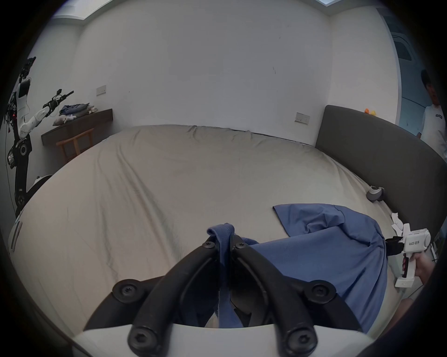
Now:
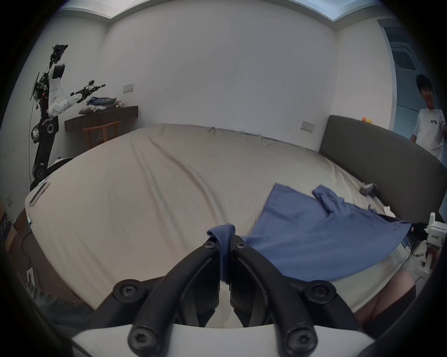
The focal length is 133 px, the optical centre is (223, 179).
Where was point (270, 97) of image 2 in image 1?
[259, 86]
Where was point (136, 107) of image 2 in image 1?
[110, 110]
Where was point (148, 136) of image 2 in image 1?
[116, 146]
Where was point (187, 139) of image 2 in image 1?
[159, 146]
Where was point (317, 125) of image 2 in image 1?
[313, 116]
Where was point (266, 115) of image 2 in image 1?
[255, 108]
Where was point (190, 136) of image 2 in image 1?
[164, 140]
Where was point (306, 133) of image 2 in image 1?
[301, 126]
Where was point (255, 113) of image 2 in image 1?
[242, 106]
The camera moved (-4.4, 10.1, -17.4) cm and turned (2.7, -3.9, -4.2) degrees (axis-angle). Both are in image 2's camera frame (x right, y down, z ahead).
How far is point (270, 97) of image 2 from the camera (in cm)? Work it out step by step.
Same point in image 1: (259, 86)
Lens distortion: too large to triangulate
Estimated depth ≈ 116.0 cm
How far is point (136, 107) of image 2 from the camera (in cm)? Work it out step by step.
Same point in image 1: (110, 110)
Lens distortion: too large to triangulate
Estimated depth ≈ 122.9 cm
